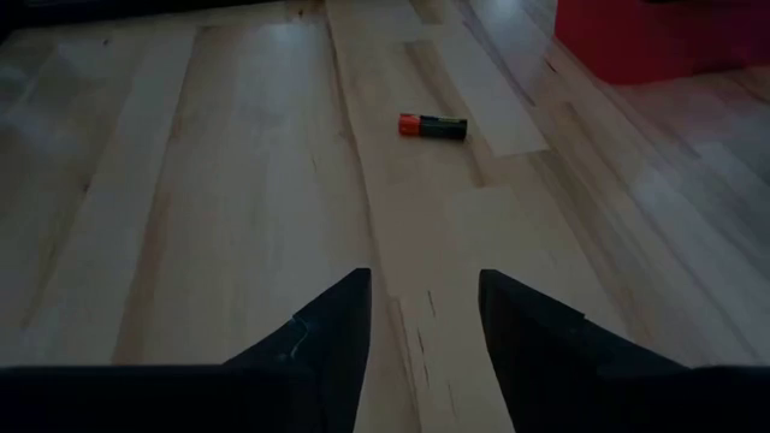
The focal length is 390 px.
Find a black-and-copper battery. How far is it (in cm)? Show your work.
Location: (415, 125)
Edges: (398, 123), (465, 129)
Apparent size = √((465 - 398)² + (129 - 123)²) = 67 px
Real size ≈ 4.8 cm
Depth = focal length × real size / apparent size = 390 × 4.8 / 67 = 27.9 cm
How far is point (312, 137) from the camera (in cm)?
28.9
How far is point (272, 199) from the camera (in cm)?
25.1
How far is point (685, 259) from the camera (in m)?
0.214
